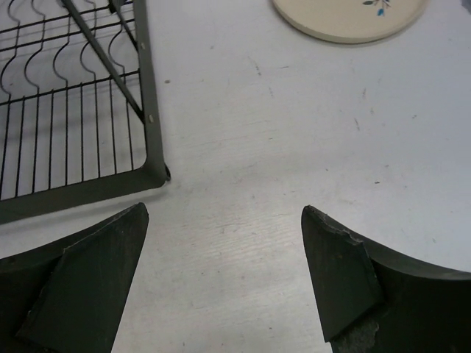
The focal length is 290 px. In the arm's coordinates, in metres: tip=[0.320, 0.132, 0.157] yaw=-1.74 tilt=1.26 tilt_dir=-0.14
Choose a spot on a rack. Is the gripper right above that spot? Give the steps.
Rack: pixel (81, 137)
Where the gripper would land: (243, 250)
Gap right in the picture: about -0.189 m
Gap up in the picture: about 0.128 m
Picture right, in the arm's axes = (cos(yaw), sin(yaw)) = (cos(-1.74), sin(-1.74)) = (-0.168, -0.986)
Picture up, in the arm's axes = (-sin(yaw), cos(yaw)) = (0.986, -0.168)
Move = gap right * picture right + gap up * picture up = -0.189 * (-0.168, -0.986) + 0.128 * (0.986, -0.168) = (0.158, 0.165) m
New position = tip + move = (0.320, 0.132) + (0.158, 0.165) = (0.478, 0.297) m
Distance to move = sqrt(0.158^2 + 0.165^2) = 0.228 m
Lined up (within 0.02 m)? 0.228 >= 0.02, so no
